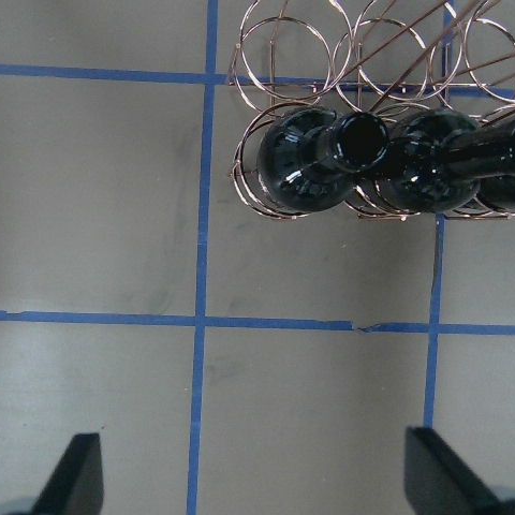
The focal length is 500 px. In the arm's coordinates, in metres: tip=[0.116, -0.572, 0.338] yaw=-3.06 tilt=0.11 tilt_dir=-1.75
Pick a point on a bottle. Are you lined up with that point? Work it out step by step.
Bottle: at (313, 152)
Where the gripper would land: (216, 321)
Offset right in the picture ≈ 0.054 m
Offset up in the picture ≈ 0.124 m
Picture right, in the arm's axes = (cos(yaw), sin(yaw)) = (cos(-3.06), sin(-3.06)) = (-0.997, -0.082)
Picture up, in the arm's axes = (-sin(yaw), cos(yaw)) = (0.082, -0.997)
Move = offset right * picture right + offset up * picture up = 0.054 * (-0.997, -0.082) + 0.124 * (0.082, -0.997) = (-0.044, -0.128) m
New position = tip + move = (0.116, -0.572) + (-0.044, -0.128) = (0.072, -0.700) m
Length of the move = sqrt((-0.044)^2 + (-0.128)^2) = 0.135 m
Lined up (within 0.02 m)? 0.135 >= 0.02, so no
